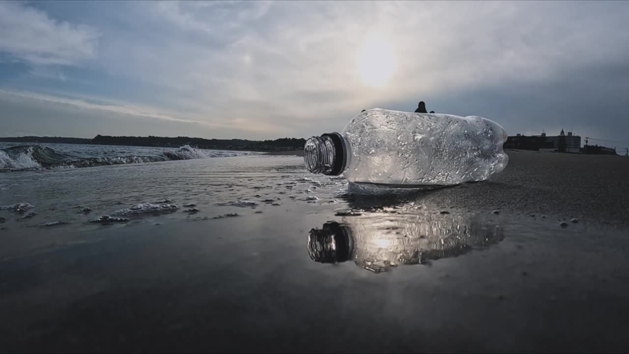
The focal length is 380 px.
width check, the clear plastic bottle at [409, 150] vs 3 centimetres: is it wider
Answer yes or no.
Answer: yes
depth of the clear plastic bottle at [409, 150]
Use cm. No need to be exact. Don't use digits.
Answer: thirty centimetres
